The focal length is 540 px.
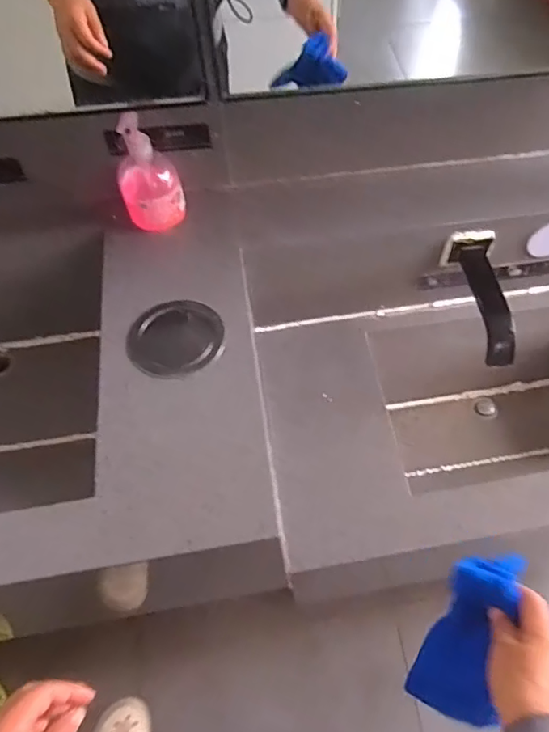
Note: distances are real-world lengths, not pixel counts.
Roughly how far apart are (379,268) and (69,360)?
0.592 m

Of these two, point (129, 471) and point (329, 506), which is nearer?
point (129, 471)

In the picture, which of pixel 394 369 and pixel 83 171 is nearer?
pixel 394 369

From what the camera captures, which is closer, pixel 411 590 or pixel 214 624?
pixel 411 590

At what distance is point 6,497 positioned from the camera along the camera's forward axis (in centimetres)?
88.9

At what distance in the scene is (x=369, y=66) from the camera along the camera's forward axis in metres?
2.364

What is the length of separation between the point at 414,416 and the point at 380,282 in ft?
0.936

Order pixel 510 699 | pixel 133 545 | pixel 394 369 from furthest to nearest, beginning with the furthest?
pixel 394 369 > pixel 133 545 > pixel 510 699

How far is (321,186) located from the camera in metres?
0.883

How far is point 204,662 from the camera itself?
1219 millimetres

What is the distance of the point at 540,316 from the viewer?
3.311ft

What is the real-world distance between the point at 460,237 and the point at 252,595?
0.902 metres

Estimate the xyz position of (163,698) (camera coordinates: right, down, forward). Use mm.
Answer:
(-240, 729, 1200)

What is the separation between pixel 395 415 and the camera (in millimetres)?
1087

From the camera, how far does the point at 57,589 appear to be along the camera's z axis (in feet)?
3.923

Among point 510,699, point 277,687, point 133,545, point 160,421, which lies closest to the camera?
point 510,699

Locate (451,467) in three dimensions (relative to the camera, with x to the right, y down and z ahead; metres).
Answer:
(0.342, 0.196, 1.013)

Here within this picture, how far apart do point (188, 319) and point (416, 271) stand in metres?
0.464

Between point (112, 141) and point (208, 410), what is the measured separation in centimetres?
43.3

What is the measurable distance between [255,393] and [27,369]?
510mm

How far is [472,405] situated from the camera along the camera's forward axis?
3.551 feet

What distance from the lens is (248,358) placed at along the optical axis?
72.9 cm

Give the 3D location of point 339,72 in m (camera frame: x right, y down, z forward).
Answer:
(0.124, -0.547, 1.012)
